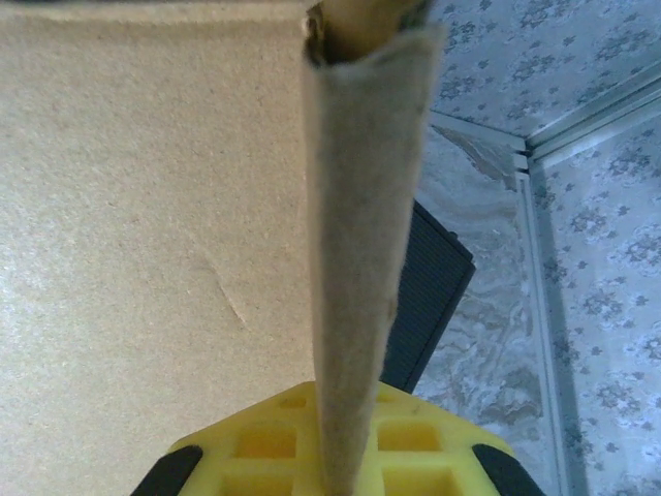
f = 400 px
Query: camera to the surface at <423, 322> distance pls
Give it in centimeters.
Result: roughly 36.3 centimeters
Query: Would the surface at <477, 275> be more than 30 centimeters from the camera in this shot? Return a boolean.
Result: true
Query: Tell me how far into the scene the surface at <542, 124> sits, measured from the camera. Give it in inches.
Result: roughly 22.9 inches
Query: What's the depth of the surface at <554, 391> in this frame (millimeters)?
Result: roughly 523 millimeters
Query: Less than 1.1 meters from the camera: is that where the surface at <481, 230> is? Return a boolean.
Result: true
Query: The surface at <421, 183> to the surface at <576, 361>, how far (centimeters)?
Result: roughly 32.9 centimeters
